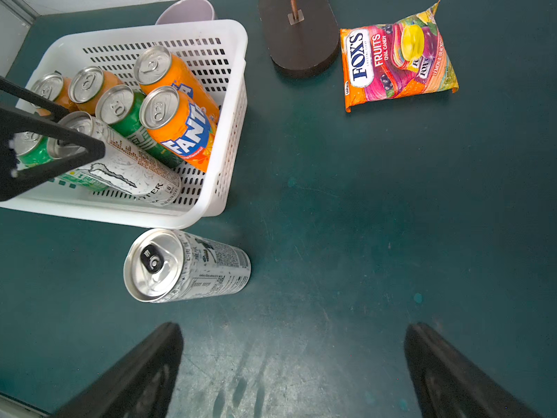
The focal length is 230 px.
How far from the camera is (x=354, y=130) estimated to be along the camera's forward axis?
1.144 feet

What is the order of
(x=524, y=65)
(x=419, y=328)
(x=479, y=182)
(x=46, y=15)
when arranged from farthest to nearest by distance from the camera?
(x=46, y=15)
(x=524, y=65)
(x=479, y=182)
(x=419, y=328)

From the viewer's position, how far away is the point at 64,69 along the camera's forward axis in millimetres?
388

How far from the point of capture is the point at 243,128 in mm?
397

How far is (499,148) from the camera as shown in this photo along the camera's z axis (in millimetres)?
294

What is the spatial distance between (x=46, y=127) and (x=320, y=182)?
0.286 metres

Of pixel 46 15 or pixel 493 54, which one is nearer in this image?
pixel 493 54

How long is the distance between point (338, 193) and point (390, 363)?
19.9cm

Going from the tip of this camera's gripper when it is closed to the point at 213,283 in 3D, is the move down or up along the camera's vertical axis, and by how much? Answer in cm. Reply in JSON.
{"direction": "down", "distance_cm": 2.1}

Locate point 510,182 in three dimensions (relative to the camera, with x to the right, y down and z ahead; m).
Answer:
(0.292, -0.031, 0.281)

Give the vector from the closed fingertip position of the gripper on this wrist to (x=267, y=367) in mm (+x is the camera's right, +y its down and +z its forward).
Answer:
(-17, 132, 195)

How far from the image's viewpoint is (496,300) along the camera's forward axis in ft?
0.832

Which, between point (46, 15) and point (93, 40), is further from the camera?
point (46, 15)

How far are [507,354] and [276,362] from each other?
25.2cm

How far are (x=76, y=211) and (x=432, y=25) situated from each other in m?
0.524

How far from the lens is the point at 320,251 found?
31.3 centimetres

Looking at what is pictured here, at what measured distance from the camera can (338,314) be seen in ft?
0.945

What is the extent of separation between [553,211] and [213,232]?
1.422ft

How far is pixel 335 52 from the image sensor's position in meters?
0.379

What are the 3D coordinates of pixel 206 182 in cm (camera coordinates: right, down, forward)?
(-7.7, -2.7, 25.8)

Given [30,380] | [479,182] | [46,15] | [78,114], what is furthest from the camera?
[46,15]

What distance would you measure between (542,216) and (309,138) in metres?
0.302

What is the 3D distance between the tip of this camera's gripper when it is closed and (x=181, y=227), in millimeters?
188

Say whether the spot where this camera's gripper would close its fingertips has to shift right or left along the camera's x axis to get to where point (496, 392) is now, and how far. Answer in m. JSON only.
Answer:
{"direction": "right", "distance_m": 0.049}

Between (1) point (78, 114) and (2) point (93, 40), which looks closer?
(1) point (78, 114)

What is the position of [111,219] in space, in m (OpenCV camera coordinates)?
(-0.187, 0.010, 0.271)

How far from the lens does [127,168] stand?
0.292 m
